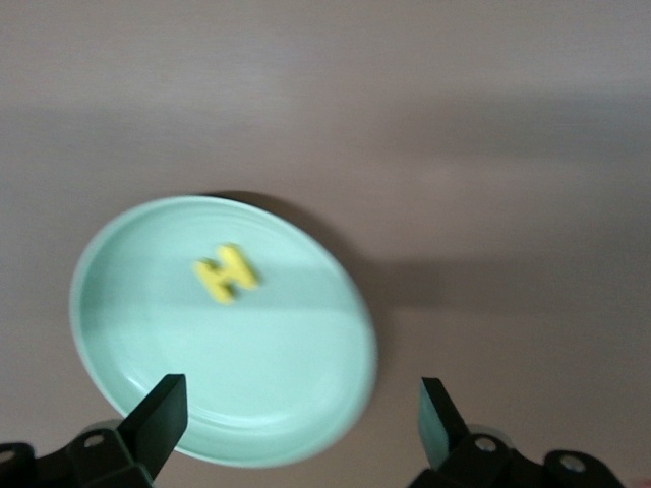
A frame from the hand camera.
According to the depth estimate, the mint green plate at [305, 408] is 0.280 m from the camera.
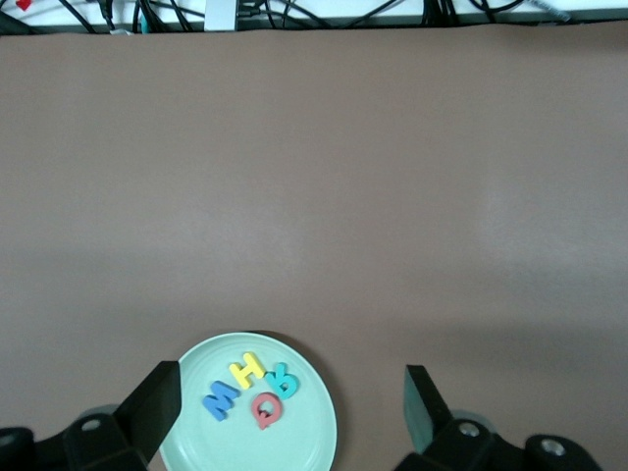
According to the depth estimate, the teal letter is 0.416 m from the camera.
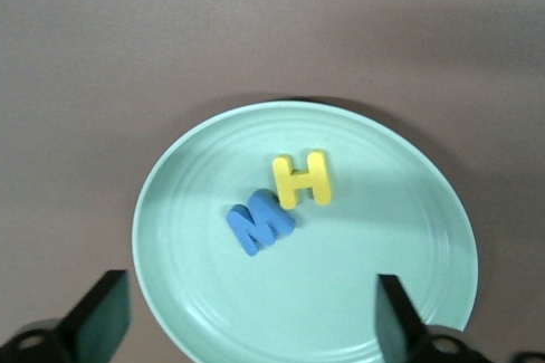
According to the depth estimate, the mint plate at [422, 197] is 0.239 m from the camera.
